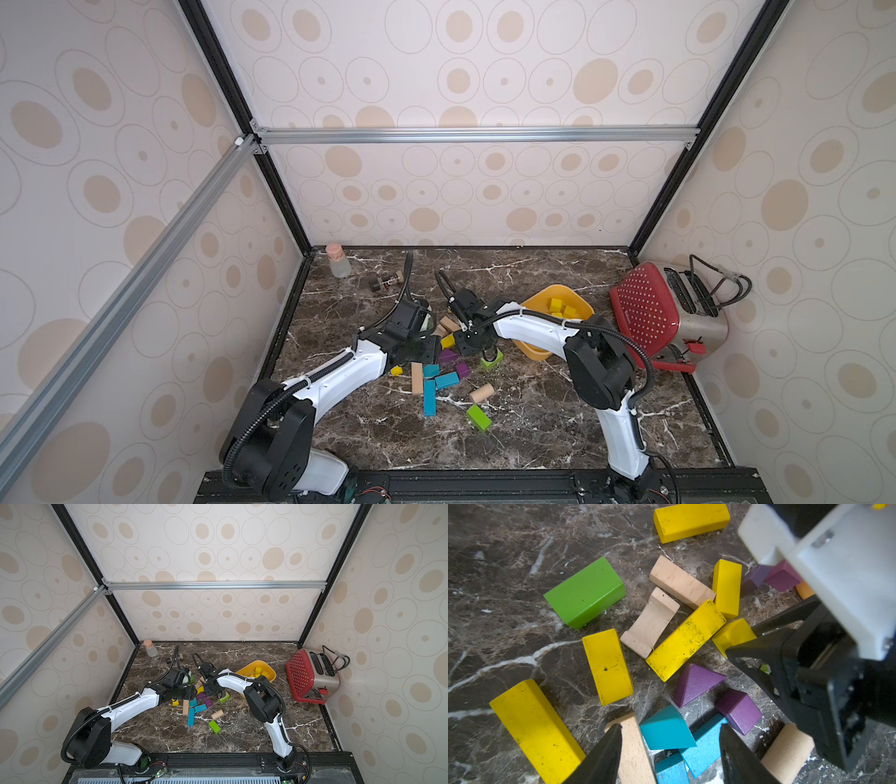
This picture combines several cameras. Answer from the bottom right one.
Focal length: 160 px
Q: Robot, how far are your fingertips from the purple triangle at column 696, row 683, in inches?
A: 2.5 in.
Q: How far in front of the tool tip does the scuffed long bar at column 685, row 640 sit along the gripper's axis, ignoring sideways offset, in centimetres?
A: 8.3 cm.
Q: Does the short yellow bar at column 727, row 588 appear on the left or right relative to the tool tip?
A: Right.
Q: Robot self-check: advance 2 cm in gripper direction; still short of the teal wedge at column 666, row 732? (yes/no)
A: Yes.
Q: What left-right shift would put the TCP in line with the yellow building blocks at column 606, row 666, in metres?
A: Left 0.055 m.
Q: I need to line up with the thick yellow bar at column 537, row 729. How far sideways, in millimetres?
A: Left 113 mm.
